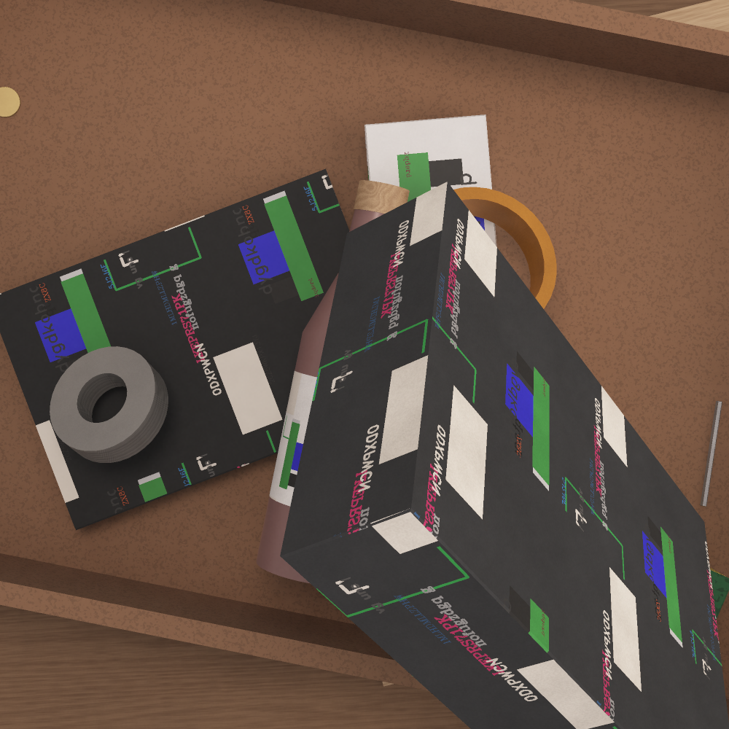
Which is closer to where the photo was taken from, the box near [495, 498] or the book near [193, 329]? the box
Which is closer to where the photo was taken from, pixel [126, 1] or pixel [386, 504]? pixel [386, 504]
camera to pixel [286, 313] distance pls 72.5 centimeters
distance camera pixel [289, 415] 68.1 centimeters
